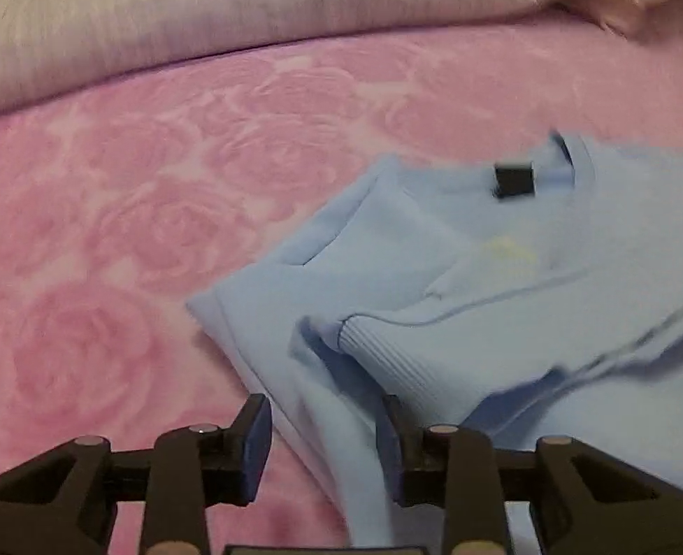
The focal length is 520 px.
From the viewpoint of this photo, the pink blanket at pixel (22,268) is 30.3 cm away.
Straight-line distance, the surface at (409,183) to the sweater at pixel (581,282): 13.5 cm.
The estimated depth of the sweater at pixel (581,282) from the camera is 26.4 cm.
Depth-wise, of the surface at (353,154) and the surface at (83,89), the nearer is the surface at (353,154).
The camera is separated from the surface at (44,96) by 51.8 cm.
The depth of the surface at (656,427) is 20.8 cm.
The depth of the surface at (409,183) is 34.6 cm.
